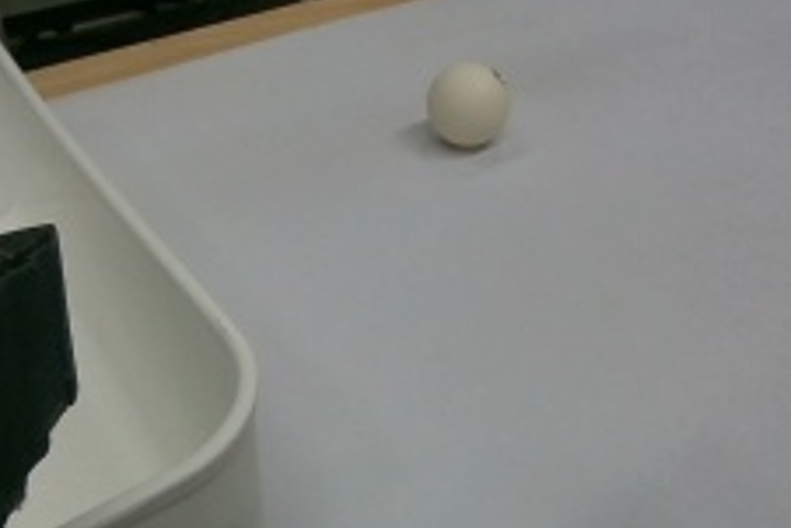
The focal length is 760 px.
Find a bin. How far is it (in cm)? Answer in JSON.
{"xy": [190, 319], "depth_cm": 14.6}
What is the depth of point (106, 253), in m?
0.188
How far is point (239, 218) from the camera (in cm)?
32.9
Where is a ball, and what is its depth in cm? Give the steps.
Position in the image: (467, 106)
Endpoints: (469, 61), (469, 148)
Span in pixels = 148 - 61 = 87 px
Physical span ~ 4.1 cm
Distance from the camera = focal length * physical span / span in pixels = 760 * 4.1 / 87 = 35.8 cm
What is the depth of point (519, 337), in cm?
26.8
